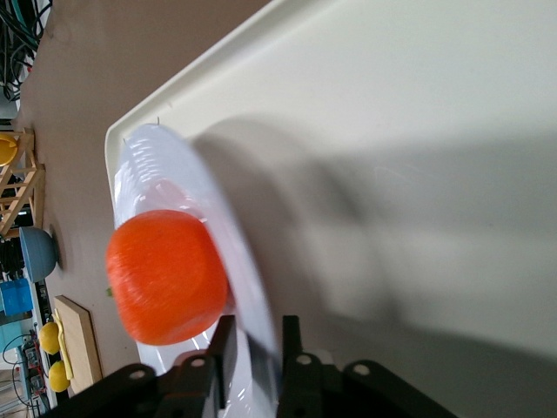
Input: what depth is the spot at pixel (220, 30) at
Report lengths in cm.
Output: roughly 19.5 cm
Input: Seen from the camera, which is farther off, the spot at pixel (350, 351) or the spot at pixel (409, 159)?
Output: the spot at pixel (350, 351)
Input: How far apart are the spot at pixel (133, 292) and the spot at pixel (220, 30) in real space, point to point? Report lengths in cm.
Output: roughly 15.1 cm
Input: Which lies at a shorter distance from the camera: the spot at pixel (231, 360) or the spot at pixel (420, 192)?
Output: the spot at pixel (420, 192)
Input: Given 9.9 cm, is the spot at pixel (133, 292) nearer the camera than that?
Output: no
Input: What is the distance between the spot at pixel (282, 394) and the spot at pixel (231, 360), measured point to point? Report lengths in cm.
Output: roughly 6.2 cm
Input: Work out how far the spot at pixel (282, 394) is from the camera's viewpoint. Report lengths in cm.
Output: roughly 9.2 cm
